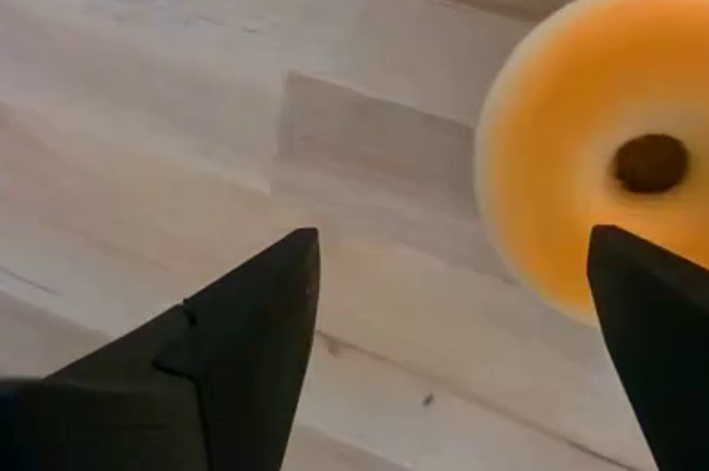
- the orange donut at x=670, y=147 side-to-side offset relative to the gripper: Right 4.7 cm.
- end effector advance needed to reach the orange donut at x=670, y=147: 2.9 cm.
